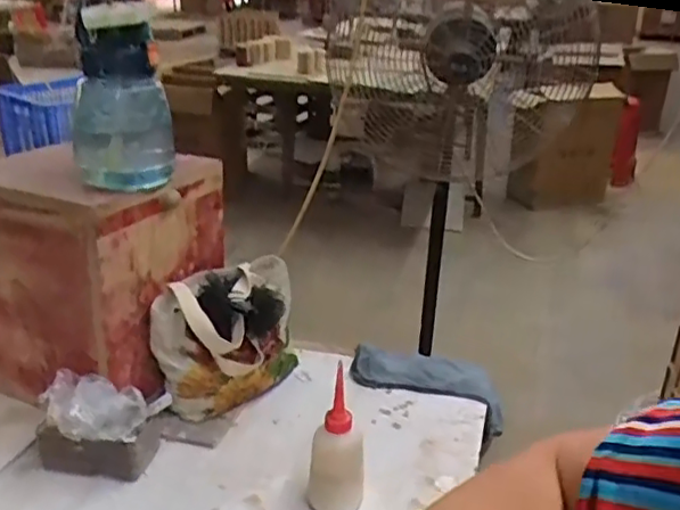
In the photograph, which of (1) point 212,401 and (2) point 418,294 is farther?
(2) point 418,294

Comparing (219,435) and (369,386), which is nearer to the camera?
(219,435)

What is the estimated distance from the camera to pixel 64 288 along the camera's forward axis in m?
0.813

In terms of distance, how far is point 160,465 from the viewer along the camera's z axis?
828 mm

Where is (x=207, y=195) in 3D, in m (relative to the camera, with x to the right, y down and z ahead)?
(-0.183, -0.083, 0.944)

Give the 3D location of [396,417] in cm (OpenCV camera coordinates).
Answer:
(7.8, 22.4, 93.6)

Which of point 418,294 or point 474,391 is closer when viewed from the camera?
point 474,391

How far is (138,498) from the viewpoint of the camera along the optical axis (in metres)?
0.782

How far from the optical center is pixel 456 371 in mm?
1027

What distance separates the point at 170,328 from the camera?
0.863m

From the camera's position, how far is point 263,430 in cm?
89.8

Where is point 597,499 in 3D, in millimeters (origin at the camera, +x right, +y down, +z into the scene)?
(99, 94, 261)

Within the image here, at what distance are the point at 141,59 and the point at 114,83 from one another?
4.8 centimetres

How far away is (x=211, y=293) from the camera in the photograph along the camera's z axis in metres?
0.893

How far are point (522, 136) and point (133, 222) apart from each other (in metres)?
0.954

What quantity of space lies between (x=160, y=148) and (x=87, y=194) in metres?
0.101

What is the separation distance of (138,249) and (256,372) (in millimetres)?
230

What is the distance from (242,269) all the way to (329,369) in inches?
8.44

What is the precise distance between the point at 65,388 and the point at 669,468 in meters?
0.681

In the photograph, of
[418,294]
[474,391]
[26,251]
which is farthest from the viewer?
[418,294]

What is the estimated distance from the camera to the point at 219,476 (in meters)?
0.818

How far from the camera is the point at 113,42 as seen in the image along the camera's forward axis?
0.786 m

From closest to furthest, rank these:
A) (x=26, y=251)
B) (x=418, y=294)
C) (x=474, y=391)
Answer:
1. (x=26, y=251)
2. (x=474, y=391)
3. (x=418, y=294)
